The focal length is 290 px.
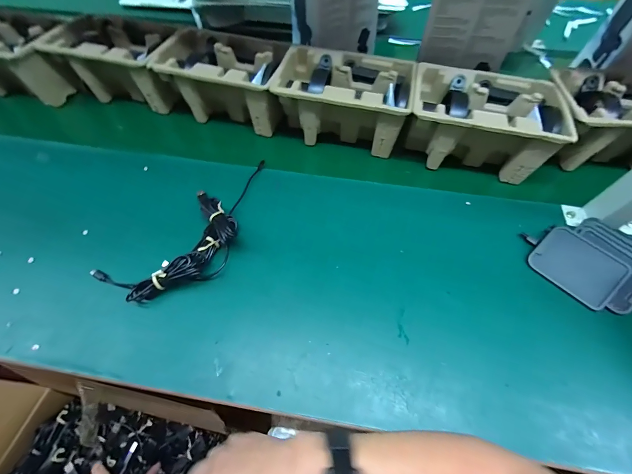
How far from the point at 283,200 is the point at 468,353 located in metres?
0.321

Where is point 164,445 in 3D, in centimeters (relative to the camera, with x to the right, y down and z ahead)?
(-28.0, 38.5, 52.7)

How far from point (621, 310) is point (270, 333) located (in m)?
0.445

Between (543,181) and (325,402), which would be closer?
(325,402)

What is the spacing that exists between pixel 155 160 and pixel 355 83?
44.4 centimetres

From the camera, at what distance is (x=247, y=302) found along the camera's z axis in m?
0.378

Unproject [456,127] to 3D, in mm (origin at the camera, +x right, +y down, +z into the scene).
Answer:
(209, -163, 425)

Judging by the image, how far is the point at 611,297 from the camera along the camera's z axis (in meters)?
0.368

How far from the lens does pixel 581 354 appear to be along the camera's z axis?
1.132 ft

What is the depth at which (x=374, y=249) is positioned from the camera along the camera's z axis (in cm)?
41.0

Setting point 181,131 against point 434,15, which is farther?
point 181,131

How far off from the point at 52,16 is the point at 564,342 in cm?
105.3

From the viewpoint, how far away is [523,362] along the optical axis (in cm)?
34.1

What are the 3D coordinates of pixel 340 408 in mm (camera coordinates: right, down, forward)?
(26, 185, 307)

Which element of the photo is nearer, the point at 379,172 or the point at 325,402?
the point at 325,402

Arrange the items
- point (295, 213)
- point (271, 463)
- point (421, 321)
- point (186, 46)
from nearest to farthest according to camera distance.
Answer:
point (271, 463)
point (421, 321)
point (295, 213)
point (186, 46)

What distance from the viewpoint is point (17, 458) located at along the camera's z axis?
52.2 cm

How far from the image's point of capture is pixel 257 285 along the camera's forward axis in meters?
0.387

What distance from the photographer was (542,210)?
1.466 feet

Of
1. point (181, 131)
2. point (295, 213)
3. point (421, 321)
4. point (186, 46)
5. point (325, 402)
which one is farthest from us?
point (181, 131)

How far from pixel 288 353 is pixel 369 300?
12.0 centimetres

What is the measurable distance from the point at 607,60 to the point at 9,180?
1115 mm

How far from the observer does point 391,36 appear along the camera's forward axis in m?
0.734
